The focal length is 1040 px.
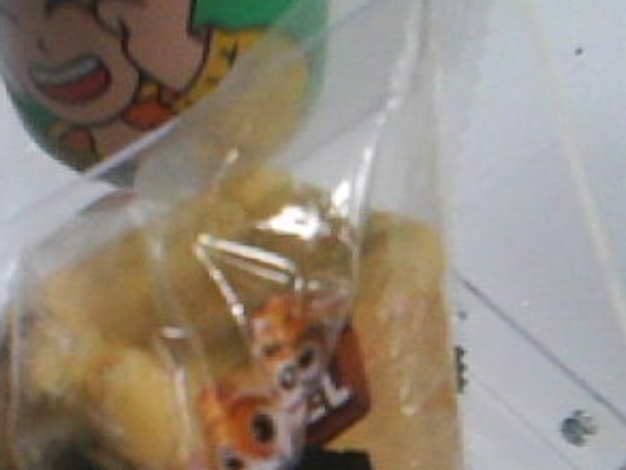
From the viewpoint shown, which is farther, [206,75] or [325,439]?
[206,75]

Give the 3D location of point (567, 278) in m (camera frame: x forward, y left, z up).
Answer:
(0.444, -0.104, -0.018)

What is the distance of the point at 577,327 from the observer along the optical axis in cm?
43.0

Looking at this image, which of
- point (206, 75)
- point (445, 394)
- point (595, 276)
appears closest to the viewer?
point (445, 394)

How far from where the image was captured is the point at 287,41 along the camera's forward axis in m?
0.149

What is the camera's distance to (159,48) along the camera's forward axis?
0.565 ft

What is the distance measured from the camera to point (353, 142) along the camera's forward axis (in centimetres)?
14.1

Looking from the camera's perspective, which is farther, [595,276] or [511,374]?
[595,276]

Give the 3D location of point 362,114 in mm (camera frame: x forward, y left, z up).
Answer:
(142, -6, 16)

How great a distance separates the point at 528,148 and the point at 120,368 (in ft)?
1.342

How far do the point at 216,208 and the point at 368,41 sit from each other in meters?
0.039

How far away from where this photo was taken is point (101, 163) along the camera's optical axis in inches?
7.64

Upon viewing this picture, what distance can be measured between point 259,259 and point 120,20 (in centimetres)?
6.8

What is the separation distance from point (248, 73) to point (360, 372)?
4.5 centimetres

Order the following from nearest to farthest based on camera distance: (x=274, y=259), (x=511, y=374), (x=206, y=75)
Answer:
1. (x=274, y=259)
2. (x=206, y=75)
3. (x=511, y=374)

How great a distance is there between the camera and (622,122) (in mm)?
501

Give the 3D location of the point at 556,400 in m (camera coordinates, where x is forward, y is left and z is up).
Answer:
(0.408, -0.092, -0.063)

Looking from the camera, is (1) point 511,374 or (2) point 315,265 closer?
(2) point 315,265

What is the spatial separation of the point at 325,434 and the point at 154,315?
0.031 m

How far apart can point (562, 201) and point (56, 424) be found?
0.398 m

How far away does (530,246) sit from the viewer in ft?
1.489

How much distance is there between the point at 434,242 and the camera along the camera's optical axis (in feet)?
0.472

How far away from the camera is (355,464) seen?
0.112 metres
